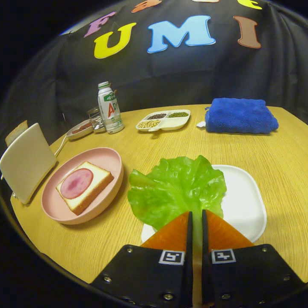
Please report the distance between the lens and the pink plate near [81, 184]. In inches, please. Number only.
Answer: 8.8
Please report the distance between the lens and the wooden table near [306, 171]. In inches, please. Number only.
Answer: 5.3
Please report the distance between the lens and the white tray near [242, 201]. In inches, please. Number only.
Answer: 5.7
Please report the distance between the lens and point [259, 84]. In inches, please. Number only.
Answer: 19.4
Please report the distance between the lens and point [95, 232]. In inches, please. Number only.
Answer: 6.7
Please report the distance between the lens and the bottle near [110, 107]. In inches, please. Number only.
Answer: 17.3
